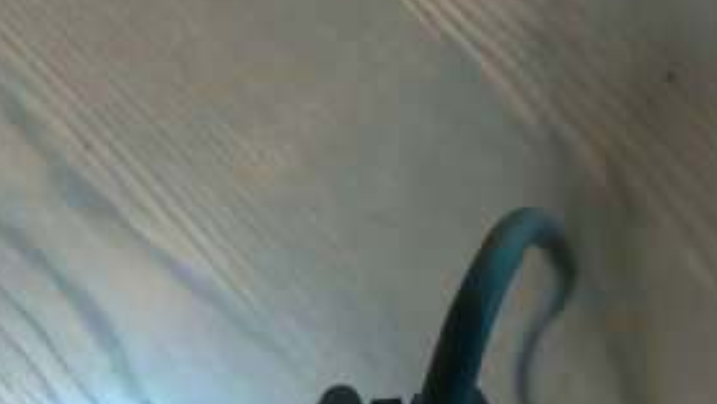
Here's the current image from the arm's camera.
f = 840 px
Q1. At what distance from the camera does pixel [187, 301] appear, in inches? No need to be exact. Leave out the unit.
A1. 18

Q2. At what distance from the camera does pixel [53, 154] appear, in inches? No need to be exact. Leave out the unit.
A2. 18

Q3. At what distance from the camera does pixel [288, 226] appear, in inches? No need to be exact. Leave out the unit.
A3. 18

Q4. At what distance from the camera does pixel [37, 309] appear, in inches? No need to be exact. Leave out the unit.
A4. 17

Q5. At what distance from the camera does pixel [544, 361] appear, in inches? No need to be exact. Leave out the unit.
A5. 17

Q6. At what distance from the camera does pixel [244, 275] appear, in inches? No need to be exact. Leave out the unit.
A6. 18

